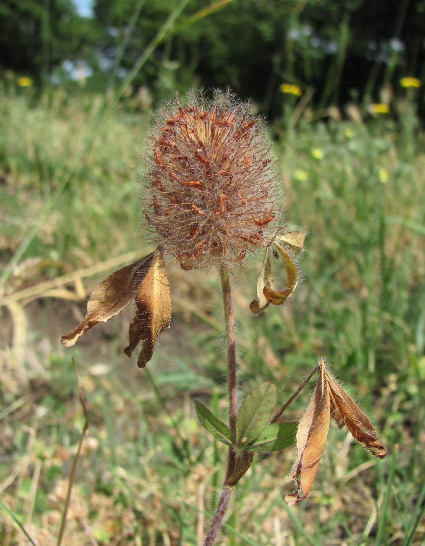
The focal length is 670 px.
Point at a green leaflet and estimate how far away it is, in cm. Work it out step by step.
Pixel: (255, 413)
Edges: (239, 445), (270, 382)
Span in pixels = sqrt((270 - 239)^2 + (445 - 382)^2) = 70 px
Physical span: about 1.1 cm
Depth = focal length * physical span / span in pixels = 670 * 1.1 / 70 = 10.5 cm
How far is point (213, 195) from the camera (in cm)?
11.1
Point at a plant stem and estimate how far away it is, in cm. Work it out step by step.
Pixel: (232, 405)
Edges: (210, 545), (228, 270)
Span in pixels = sqrt((228 - 210)^2 + (545 - 270)^2) = 276 px
Physical span: about 4.6 cm
Depth = focal length * physical span / span in pixels = 670 * 4.6 / 276 = 11.2 cm
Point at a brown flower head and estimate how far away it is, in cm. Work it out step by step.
Pixel: (210, 181)
Edges: (200, 93), (216, 263)
Span in pixels = sqrt((216 - 200)^2 + (263 - 93)^2) = 171 px
Physical span: about 2.9 cm
Depth = focal length * physical span / span in pixels = 670 * 2.9 / 171 = 11.4 cm
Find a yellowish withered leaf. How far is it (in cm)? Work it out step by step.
Pixel: (311, 441)
Edges: (292, 505), (323, 369)
Span in pixels = sqrt((323 - 292)^2 + (505 - 369)^2) = 139 px
Physical span: about 2.2 cm
Depth = focal length * physical span / span in pixels = 670 * 2.2 / 139 = 10.6 cm
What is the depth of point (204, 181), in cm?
11.1
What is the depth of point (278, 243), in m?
0.116
